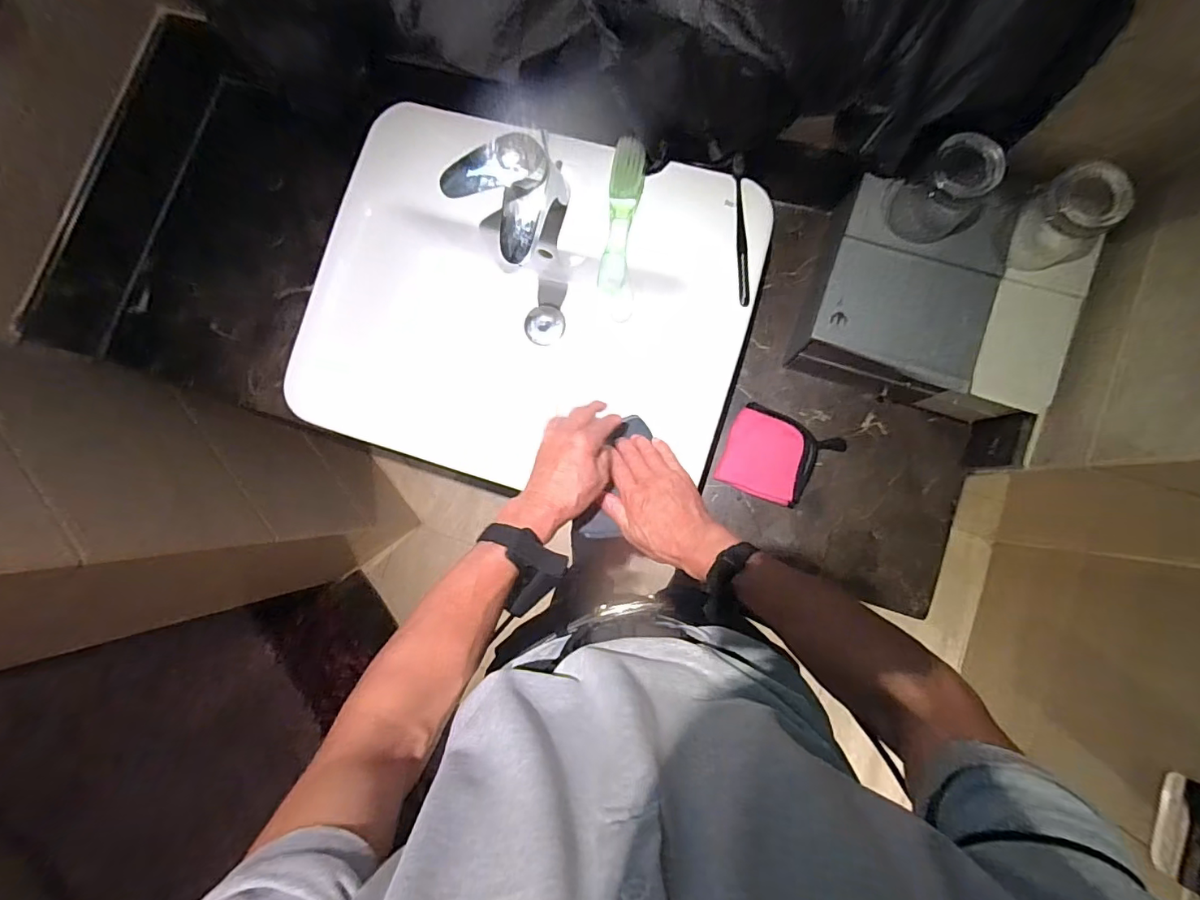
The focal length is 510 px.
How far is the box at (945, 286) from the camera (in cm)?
58.5
